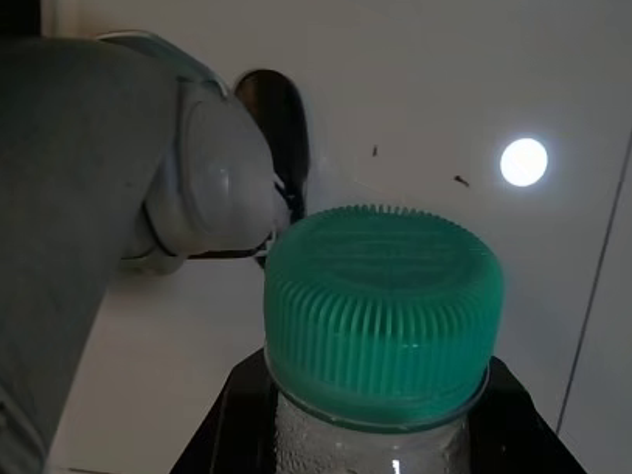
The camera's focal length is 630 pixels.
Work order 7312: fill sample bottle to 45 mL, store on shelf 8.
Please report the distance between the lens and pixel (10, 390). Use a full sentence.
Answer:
The camera's distance to pixel (10, 390) comes out to 11.8 centimetres.
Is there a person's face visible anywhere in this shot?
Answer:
No, there isn't.
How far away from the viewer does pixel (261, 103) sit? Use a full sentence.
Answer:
The camera is separated from pixel (261, 103) by 60.2 centimetres.
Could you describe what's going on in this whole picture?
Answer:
A clear container with a ribbed green cap sits between dark gripper fingers at the bottom of the view. Behind it is a pale, flat surface with a round bright spot, a thin dark line and a couple of small dark specks. On the left are rounded grey and white parts that look like pieces of a robot arm, next to a dark, rounded shape.
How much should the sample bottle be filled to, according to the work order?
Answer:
45 mL
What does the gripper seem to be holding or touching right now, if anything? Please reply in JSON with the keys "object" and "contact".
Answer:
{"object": "clear bottle with a screw-on lid", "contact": true}
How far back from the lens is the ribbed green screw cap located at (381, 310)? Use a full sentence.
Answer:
The ribbed green screw cap located at (381, 310) is at a depth of 6.6 centimetres.
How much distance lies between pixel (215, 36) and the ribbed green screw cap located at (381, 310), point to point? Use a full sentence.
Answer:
Pixel (215, 36) and the ribbed green screw cap located at (381, 310) sit about 58.5 centimetres from each other.
